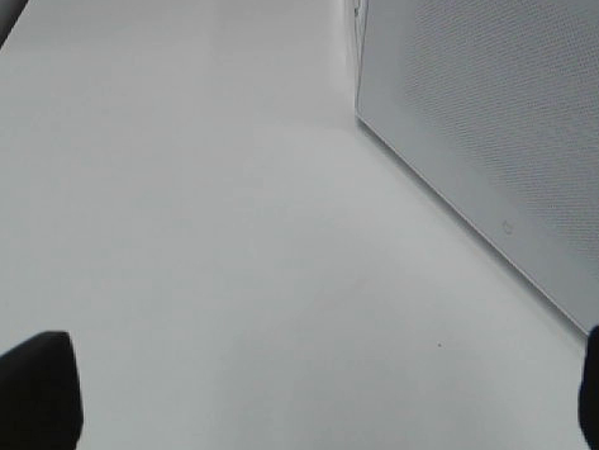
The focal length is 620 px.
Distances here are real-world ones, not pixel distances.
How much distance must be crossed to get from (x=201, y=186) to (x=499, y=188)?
0.226 m

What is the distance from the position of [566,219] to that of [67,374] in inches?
13.08

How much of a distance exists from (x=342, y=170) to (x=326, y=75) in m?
0.128

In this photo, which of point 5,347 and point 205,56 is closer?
point 5,347

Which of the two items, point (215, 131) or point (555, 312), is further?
point (215, 131)

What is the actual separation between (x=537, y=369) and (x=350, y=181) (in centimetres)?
19.8

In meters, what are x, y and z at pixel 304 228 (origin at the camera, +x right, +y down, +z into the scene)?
(0.004, 0.003, 0.467)

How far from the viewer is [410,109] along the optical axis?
47.6cm

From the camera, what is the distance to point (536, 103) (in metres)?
0.359

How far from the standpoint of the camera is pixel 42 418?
0.109m

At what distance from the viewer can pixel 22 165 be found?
513mm

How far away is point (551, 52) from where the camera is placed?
33.5 cm

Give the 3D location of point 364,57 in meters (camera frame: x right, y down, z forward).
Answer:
(0.051, -0.133, 0.494)

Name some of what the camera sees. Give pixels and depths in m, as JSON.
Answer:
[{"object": "microwave door", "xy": [561, 124], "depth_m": 0.349}]

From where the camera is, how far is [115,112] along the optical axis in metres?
0.556

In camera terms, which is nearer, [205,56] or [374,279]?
[374,279]

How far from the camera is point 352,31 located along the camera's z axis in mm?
637

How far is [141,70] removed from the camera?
1.953ft
